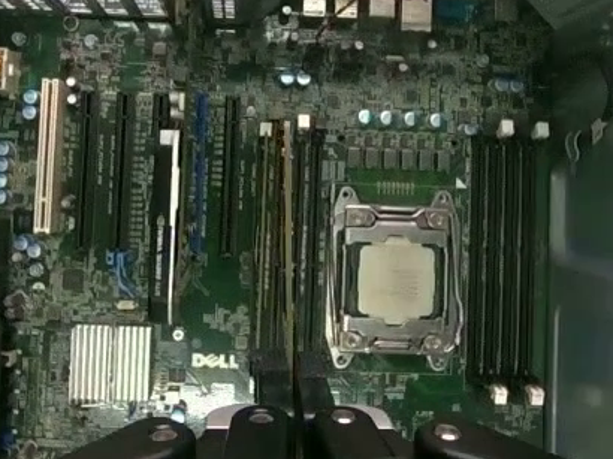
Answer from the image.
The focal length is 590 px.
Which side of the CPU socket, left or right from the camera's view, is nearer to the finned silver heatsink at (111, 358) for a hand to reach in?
left

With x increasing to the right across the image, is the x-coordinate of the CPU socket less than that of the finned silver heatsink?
no

